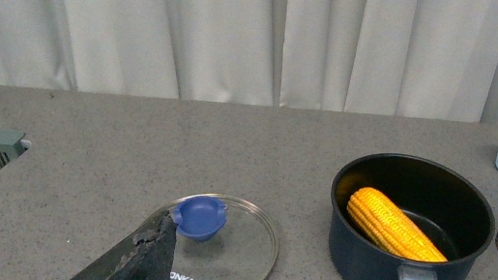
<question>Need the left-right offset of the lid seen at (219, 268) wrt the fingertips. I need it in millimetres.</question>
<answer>left by 94</answer>
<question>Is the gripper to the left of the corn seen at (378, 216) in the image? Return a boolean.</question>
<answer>True</answer>
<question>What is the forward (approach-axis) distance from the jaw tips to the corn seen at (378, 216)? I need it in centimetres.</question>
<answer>25.0</answer>
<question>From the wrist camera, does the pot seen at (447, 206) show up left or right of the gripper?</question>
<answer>right</answer>
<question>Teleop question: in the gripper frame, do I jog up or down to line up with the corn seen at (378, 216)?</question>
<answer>down</answer>
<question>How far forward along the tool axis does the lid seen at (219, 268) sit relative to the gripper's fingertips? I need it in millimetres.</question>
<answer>218</answer>
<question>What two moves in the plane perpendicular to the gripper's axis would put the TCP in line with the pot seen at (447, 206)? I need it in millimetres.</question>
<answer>right by 168, then down by 215</answer>
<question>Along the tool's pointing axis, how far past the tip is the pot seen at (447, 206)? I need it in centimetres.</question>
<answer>28.6</answer>
